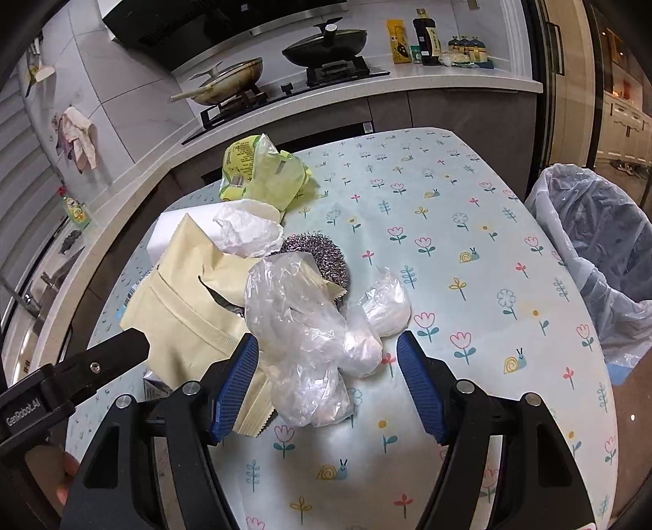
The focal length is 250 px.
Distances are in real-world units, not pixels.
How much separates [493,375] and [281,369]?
13.2 centimetres

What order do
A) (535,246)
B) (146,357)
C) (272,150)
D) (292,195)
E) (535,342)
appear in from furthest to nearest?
(292,195) > (272,150) > (535,246) > (535,342) > (146,357)

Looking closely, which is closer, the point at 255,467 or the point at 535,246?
the point at 255,467

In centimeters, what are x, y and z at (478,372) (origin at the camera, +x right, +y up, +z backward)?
(9.8, -6.4, -13.4)

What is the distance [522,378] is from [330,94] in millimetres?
727

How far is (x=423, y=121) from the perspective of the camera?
2.044ft

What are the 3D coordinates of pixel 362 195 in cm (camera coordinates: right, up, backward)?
(4.2, 9.4, -29.0)

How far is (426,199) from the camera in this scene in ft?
0.831

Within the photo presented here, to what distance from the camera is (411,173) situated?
29.2cm

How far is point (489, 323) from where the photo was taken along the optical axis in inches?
5.96

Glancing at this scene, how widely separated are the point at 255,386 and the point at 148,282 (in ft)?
0.344

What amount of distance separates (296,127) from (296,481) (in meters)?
0.778

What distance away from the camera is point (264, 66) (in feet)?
2.885

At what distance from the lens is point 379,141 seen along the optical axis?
384 millimetres

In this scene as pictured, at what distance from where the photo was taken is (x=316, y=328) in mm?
121

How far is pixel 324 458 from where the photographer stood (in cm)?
12.9

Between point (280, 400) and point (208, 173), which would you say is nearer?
point (280, 400)

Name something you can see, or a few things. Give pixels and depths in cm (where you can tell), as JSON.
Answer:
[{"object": "beige pouch", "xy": [191, 301], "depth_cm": 13.6}, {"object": "steel scourer", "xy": [320, 254]}, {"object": "crumpled clear plastic bag", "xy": [301, 326]}]
